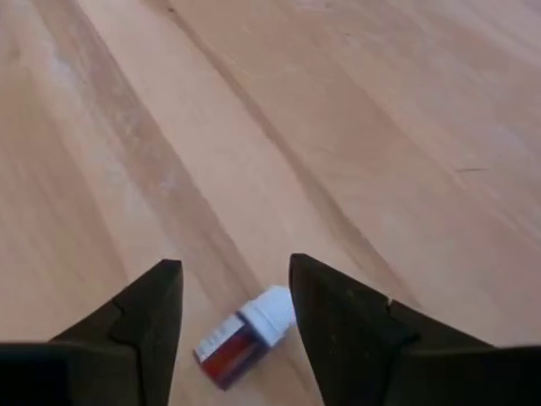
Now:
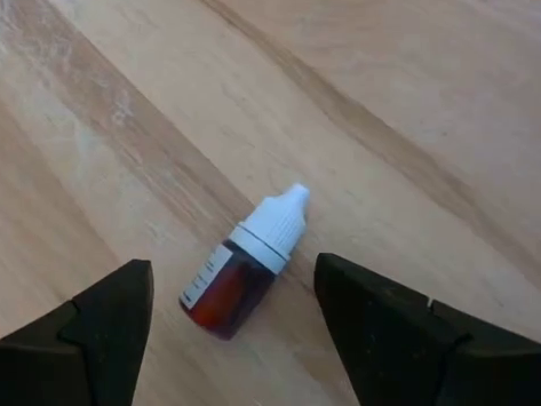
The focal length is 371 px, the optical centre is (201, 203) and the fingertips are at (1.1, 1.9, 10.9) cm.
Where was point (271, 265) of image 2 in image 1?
[268, 339]
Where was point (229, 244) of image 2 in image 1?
[239, 315]
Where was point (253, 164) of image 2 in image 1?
[267, 253]
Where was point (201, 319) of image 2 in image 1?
[209, 371]
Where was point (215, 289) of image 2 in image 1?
[224, 350]
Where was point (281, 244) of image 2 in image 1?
[279, 323]
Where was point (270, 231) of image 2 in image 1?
[273, 312]
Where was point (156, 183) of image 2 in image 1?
[185, 249]
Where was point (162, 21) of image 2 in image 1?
[215, 119]
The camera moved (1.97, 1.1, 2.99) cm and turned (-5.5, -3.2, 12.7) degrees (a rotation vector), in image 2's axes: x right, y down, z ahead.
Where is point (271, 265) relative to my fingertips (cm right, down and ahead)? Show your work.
Match in image 1: (268, 339)
Lens distortion: small
With the camera's turn undone = (268, 339) rotated by (5.5, 3.2, -12.7) degrees = (311, 282)
Disparity in x = 311 - 271 = 40 px
Pixels from centre = 311 - 201 = 110 px
Depth = (focal length * move right - pixels from centre * move ahead) / disparity = (371 * 1.97 - 110 * 2.99) / 40 = (730.87 - 328.9) / 40 = 401.97 / 40 = 10.0 cm
Right of the camera = (x - centre x) * depth / focal length = (271 - 201) * 10.0 / 371 = 1.9 cm
Down from the camera = (y - centre y) * depth / focal length = (265 - 203) * 10.0 / 371 = 1.7 cm
Offset = (right, down, depth) - fingertips = (1.9, 1.7, 10.0) - (1.1, 1.9, 10.9) = (0.8, -0.2, -0.9) cm
Between the fingers? yes
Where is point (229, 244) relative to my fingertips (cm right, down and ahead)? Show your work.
Match in image 1: (239, 315)
Lens distortion: small
With the camera's turn undone = (239, 315) rotated by (5.5, 3.2, -12.7) degrees = (278, 265)
Disparity in x = 278 - 229 = 49 px
Pixels from centre = 278 - 201 = 77 px
Depth = (focal length * move right - pixels from centre * move ahead) / disparity = (371 * 1.97 - 77 * 2.99) / 49 = (730.87 - 230.23) / 49 = 500.64 / 49 = 10.2 cm
Right of the camera = (x - centre x) * depth / focal length = (229 - 201) * 10.2 / 371 = 0.8 cm
Down from the camera = (y - centre y) * depth / focal length = (244 - 203) * 10.2 / 371 = 1.1 cm
Offset = (right, down, depth) - fingertips = (0.8, 1.1, 10.2) - (1.1, 1.9, 10.9) = (-0.3, -0.8, -0.7) cm
Between the fingers? yes
